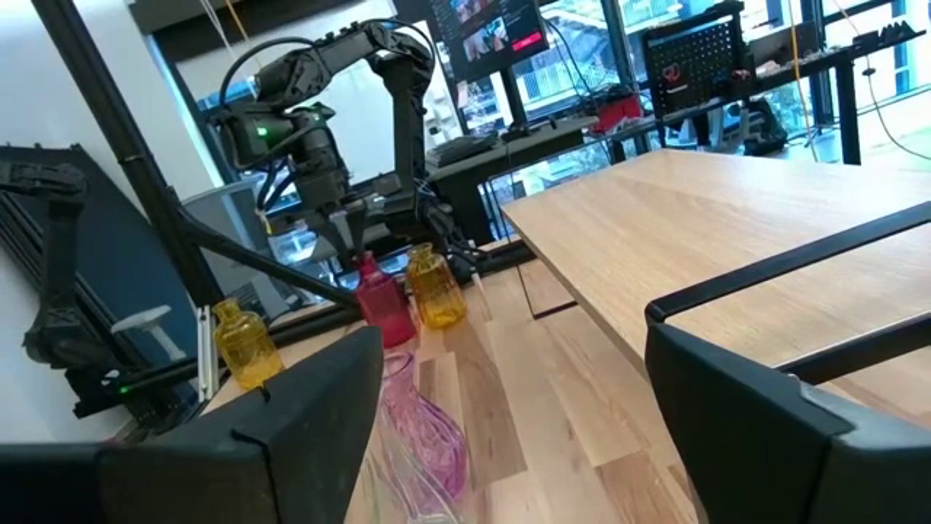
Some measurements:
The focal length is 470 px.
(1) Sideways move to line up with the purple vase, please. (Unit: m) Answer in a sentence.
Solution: The TCP must translate sideways to align with the purple vase, by 0.054 m left.
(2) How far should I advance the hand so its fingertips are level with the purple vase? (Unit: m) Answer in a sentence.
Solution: The approach depth from the fingertips to the purple vase is about 0.255 m.
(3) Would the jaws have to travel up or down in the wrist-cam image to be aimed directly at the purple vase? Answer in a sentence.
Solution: To point straight at the purple vase, the robot's hand shifts in its camera picture down.
